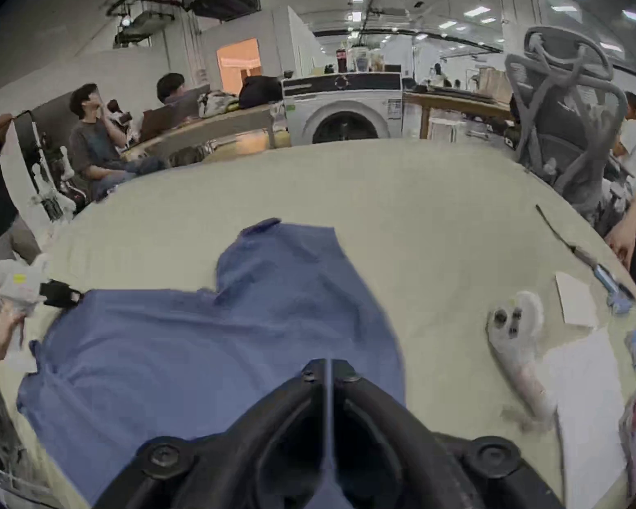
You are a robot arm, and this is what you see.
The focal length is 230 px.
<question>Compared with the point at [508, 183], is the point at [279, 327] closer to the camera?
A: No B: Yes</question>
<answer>B</answer>
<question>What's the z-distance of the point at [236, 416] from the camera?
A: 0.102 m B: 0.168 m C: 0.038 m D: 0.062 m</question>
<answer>B</answer>
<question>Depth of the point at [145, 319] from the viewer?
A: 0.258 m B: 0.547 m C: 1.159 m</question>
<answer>A</answer>
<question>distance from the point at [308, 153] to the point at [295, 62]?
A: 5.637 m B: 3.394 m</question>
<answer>A</answer>
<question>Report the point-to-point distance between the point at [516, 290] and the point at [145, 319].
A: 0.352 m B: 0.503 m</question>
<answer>B</answer>
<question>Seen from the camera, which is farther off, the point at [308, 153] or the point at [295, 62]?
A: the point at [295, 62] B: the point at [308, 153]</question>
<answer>A</answer>
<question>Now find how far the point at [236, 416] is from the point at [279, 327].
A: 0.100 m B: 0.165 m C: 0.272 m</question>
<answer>A</answer>
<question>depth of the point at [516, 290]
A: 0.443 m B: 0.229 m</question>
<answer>B</answer>
